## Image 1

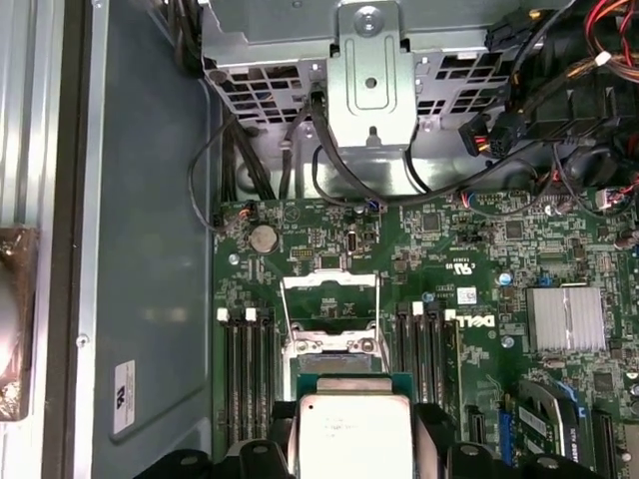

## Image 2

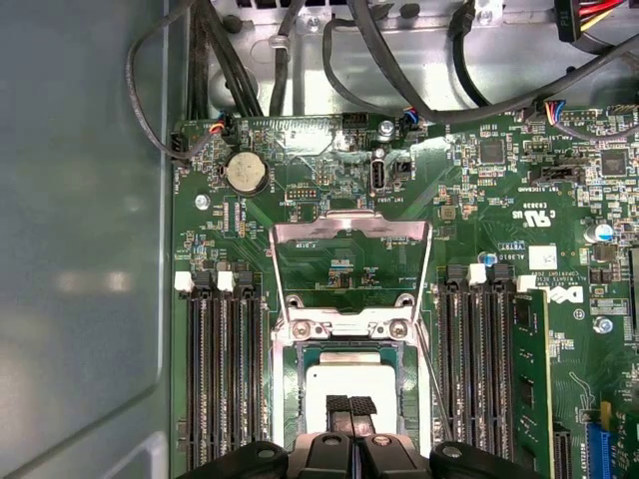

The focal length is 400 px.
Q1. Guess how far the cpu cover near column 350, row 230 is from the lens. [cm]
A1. 19.7

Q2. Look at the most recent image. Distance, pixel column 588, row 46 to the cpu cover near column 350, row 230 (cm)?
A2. 13.8

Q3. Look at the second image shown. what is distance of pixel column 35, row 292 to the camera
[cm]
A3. 11.7

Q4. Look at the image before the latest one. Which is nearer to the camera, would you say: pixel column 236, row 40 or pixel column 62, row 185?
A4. pixel column 62, row 185

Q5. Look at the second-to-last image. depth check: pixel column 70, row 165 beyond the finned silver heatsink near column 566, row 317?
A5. Nope.

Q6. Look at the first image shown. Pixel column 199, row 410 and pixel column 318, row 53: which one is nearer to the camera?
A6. pixel column 318, row 53

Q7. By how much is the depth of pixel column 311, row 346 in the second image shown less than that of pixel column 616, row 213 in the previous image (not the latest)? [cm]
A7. 8.4

